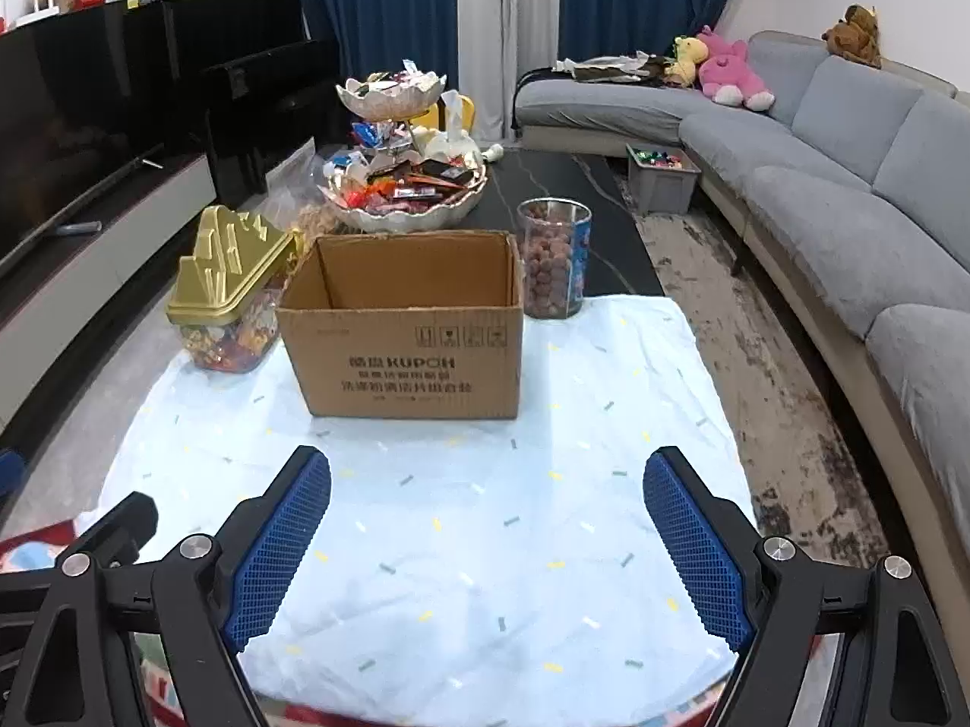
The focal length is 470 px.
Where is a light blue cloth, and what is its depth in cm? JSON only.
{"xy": [486, 573], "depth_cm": 35.8}
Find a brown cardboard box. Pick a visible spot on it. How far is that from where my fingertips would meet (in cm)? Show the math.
Where the fingertips would meet: at (491, 448), depth ≈ 12.9 cm
Brown cardboard box: at (393, 326), depth ≈ 41.3 cm
Ahead = object depth - fingertip depth = 41.3 - 12.9 = 28.4 cm
Right of the fingertips ≈ -8.4 cm
Down from the fingertips ≈ -3.0 cm
Total distance = sqrt(ahead^2 + right^2 + down^2) = sqrt(28.4^2 + (-8.4)^2 + (-3.0)^2) = 29.8 cm
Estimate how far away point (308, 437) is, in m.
0.477
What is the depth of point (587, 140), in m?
1.968
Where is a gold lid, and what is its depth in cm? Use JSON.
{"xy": [241, 251], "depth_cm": 54.8}
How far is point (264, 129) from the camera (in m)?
1.953
